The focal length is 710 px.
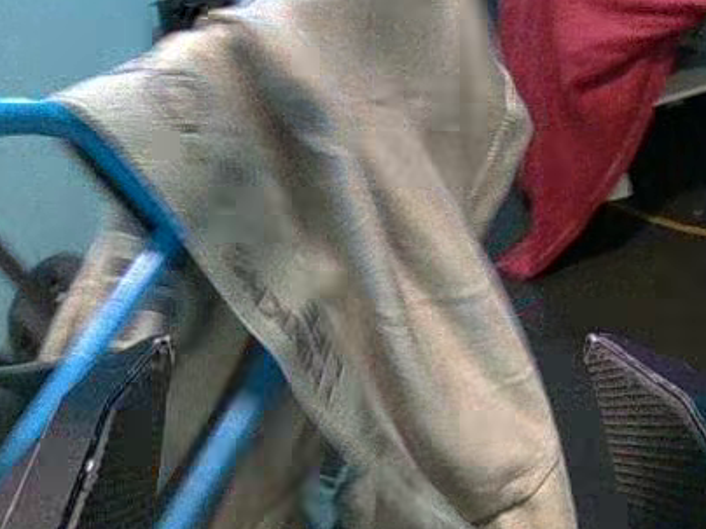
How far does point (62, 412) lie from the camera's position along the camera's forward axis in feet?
0.270

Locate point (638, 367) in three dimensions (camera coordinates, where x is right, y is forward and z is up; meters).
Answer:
(0.041, 0.104, -0.015)

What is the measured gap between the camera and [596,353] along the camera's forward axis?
0.376 feet

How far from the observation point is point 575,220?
1.054 m

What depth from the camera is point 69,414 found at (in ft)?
0.270

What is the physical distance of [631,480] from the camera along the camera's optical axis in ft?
0.327

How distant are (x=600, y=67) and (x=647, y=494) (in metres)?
0.922

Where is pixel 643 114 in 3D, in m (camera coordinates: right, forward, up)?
(0.380, 0.941, 0.197)

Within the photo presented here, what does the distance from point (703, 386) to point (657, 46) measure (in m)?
0.928

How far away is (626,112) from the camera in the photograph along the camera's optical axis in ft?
3.086

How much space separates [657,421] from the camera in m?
0.094

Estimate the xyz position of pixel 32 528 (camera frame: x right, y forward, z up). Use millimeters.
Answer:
(-32, 69, -26)

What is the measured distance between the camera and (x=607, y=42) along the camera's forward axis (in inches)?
35.96

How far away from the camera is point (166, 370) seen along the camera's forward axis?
106mm
